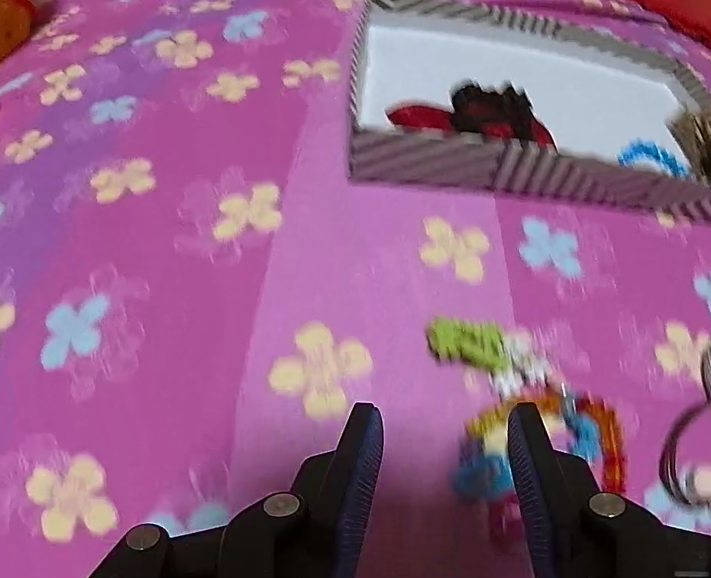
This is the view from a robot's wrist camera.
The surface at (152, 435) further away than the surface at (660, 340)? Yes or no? No
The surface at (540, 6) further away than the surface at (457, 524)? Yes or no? Yes
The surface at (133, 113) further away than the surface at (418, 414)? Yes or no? Yes
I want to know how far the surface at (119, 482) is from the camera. Roughly 155 millimeters from the viewpoint.
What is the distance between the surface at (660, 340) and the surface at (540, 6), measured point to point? 460 millimeters
